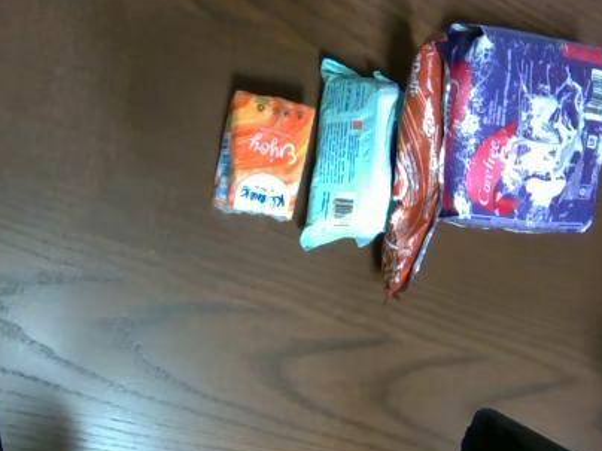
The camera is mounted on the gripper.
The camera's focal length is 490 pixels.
Q: Ignore everything else; how wide is the orange packet seen at [267, 131]?
A: 54 millimeters.
